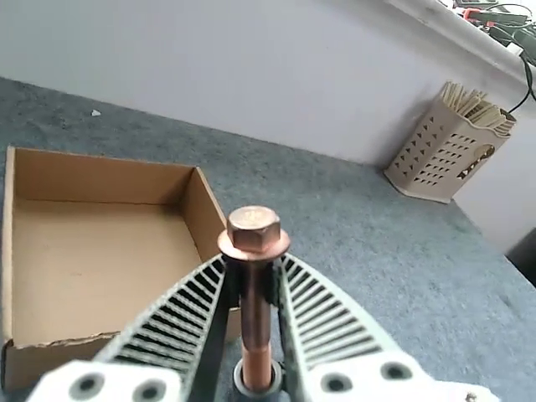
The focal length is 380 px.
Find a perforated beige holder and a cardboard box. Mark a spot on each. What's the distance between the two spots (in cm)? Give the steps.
Perforated beige holder: pixel (445, 150), depth ~ 61.1 cm
Cardboard box: pixel (103, 232), depth ~ 31.0 cm
Offset in the image plane ~ 43.5 cm
Depth offset = 61.1 - 31.0 = 30.1 cm
Straight-line distance = sqrt(offset in the image plane**2 + depth offset**2) = sqrt(43.5**2 + 30.1**2) = 52.9 cm
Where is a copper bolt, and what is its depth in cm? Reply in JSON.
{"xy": [254, 240], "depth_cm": 11.4}
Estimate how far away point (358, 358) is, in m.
0.078
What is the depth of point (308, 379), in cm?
7.3
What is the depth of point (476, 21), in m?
0.571
